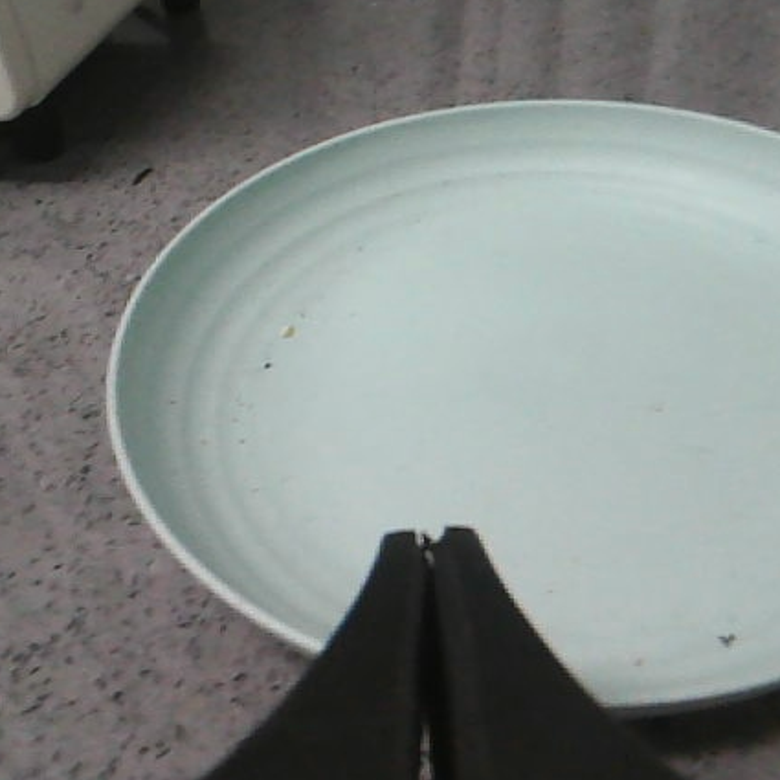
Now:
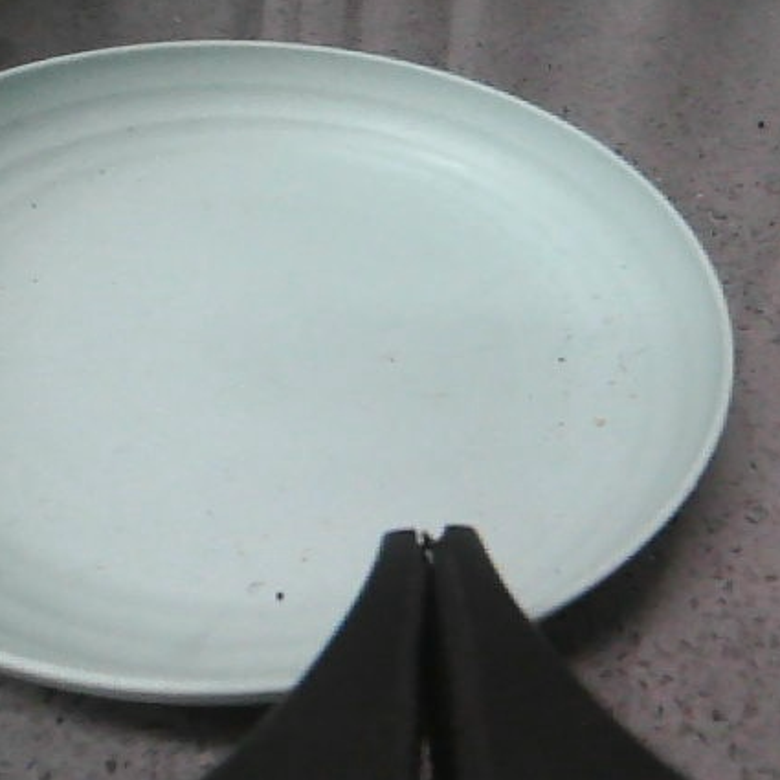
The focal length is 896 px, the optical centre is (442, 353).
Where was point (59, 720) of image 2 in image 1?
hidden
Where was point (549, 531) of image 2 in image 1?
out of view
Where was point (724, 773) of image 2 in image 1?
out of view
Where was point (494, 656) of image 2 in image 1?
on the gripper
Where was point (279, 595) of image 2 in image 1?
hidden
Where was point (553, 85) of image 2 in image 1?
[779, 59]
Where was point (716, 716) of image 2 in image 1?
out of view
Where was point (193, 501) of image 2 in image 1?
hidden
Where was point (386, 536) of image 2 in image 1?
on the gripper
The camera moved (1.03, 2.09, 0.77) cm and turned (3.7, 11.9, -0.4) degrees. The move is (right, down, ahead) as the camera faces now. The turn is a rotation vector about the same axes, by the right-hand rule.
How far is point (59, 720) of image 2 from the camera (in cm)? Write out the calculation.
In image 1: hidden, so can't triangulate
Depth ~ 14.2 cm
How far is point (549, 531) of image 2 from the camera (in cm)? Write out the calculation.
In image 1: out of view, so can't triangulate
Depth ~ 17.6 cm
